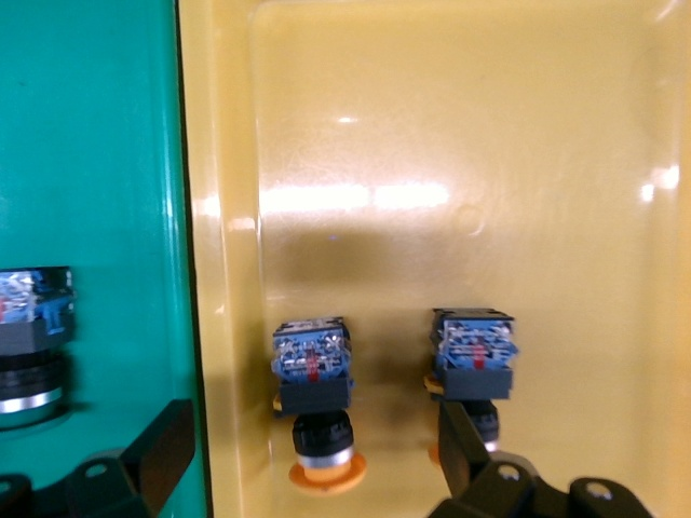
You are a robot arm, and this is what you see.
The picture puts the green tray @ column 96, row 162 at a depth of 210 mm.
The z-distance from the camera to pixel column 24, row 405 is 191 mm.
In this image, the depth of pixel column 211, row 63 is roughly 179 mm.
